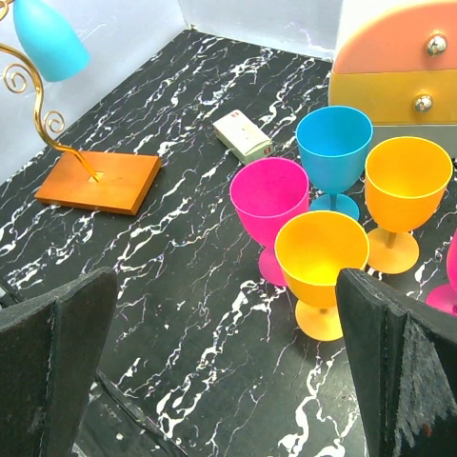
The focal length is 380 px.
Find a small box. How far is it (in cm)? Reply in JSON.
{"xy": [236, 130], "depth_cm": 64.5}
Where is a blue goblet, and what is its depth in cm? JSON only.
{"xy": [333, 133], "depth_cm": 46.1}
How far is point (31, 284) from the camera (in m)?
0.59
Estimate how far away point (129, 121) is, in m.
0.78
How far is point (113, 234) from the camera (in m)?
0.62
